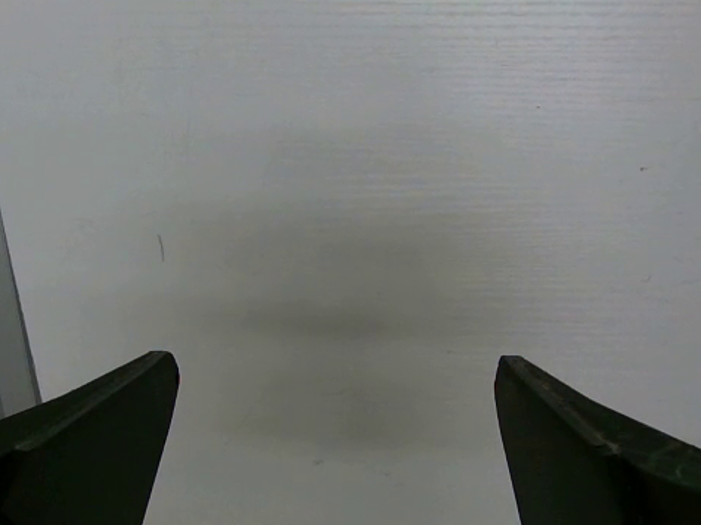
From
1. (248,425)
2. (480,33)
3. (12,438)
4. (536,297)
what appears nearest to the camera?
(12,438)

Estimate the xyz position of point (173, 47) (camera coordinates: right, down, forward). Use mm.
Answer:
(-76, -92, 255)

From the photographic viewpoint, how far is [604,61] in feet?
0.80

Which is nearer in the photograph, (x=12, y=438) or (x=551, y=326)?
(x=12, y=438)

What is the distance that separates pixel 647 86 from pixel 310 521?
0.28 metres

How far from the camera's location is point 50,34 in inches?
10.13

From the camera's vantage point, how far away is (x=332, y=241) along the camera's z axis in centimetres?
27.4

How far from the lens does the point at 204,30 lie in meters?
0.25

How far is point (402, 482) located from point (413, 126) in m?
0.19

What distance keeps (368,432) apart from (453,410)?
0.05m

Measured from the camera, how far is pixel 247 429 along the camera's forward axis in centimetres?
31.0

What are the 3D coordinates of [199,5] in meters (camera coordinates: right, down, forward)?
(-0.063, -0.107, 0.249)

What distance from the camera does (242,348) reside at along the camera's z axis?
29.5 centimetres

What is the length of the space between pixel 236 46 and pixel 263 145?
0.138 ft

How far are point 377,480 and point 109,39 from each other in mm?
254

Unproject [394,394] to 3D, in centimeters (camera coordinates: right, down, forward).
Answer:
(2.3, 6.8, 29.6)

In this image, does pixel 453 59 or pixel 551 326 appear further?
pixel 551 326

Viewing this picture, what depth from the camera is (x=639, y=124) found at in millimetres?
248

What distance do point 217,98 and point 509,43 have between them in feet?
0.41

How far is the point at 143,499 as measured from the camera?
12.8cm

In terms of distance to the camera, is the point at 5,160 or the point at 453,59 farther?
the point at 5,160

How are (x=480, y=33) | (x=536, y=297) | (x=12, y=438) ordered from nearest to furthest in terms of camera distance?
(x=12, y=438) < (x=480, y=33) < (x=536, y=297)

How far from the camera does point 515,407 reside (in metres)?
0.13
